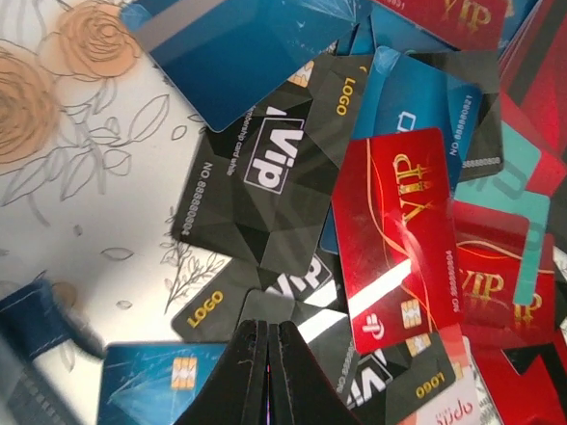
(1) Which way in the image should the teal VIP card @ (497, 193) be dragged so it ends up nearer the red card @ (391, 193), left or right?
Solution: left
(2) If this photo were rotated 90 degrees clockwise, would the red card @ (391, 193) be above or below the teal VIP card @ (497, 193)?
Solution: above
